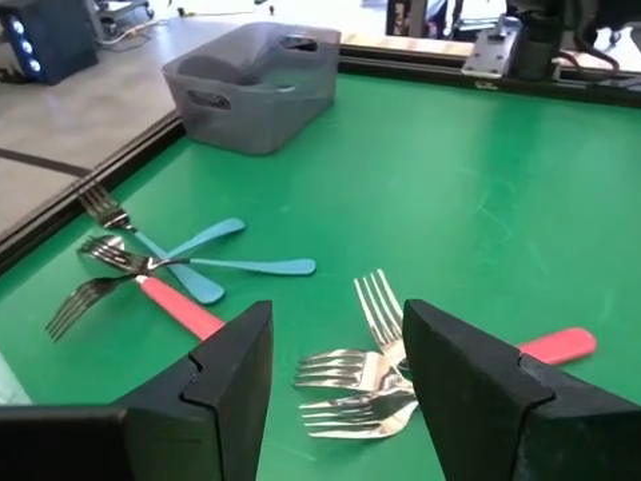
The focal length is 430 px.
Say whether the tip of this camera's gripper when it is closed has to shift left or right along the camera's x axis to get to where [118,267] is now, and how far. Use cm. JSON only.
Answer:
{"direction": "left", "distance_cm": 15.9}

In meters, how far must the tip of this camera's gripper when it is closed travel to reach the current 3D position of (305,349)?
0.184

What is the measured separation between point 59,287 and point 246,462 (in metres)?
0.324

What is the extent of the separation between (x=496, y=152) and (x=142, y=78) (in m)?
3.098

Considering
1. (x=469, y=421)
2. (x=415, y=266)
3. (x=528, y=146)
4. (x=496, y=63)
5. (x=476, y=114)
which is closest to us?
(x=469, y=421)

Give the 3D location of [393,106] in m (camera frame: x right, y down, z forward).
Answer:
(0.092, -0.170, 0.555)

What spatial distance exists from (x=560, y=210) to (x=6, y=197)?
230.6cm

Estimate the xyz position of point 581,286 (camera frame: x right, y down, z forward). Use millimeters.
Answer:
(190, 34, 322)

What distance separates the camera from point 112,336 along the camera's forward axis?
0.297m

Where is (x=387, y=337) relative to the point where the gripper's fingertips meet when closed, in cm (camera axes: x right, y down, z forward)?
(3.8, 4.2, 16.8)

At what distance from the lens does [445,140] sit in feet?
1.595

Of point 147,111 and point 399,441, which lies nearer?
point 399,441

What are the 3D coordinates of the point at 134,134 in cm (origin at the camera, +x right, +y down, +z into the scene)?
(-104.0, -59.2, 236.3)

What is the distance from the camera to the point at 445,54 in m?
0.637

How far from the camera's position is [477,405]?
72mm

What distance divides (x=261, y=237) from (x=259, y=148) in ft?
0.442

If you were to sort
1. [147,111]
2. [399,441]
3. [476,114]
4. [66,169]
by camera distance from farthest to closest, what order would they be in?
[147,111], [66,169], [476,114], [399,441]

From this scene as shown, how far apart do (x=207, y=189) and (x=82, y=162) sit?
82.19 inches

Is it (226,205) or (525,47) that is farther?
(525,47)

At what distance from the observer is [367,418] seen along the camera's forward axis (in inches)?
9.74

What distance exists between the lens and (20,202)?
6.262 ft

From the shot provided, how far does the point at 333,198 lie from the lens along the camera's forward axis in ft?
1.351

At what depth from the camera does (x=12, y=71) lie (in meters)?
3.074

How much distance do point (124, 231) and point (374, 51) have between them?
1.553 feet

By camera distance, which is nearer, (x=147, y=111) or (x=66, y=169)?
(x=66, y=169)

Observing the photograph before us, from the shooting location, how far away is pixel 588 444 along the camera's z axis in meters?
0.049

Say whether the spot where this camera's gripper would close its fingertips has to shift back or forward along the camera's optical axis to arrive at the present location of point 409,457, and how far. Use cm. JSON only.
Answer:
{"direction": "forward", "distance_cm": 12.3}
